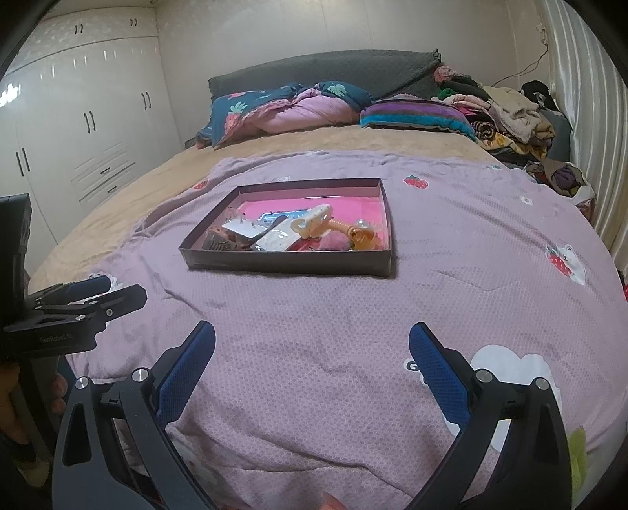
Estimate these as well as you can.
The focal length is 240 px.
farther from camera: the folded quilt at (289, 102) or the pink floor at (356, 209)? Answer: The folded quilt is further.
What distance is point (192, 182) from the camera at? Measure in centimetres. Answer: Point (192, 182) sits about 76.7 centimetres away.
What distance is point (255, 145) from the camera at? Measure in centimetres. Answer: Close to 111.8 centimetres.
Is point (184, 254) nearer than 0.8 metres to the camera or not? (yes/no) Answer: Yes
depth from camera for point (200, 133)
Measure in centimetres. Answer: Looks like 140.7 centimetres.
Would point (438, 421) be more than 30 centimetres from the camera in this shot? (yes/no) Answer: No
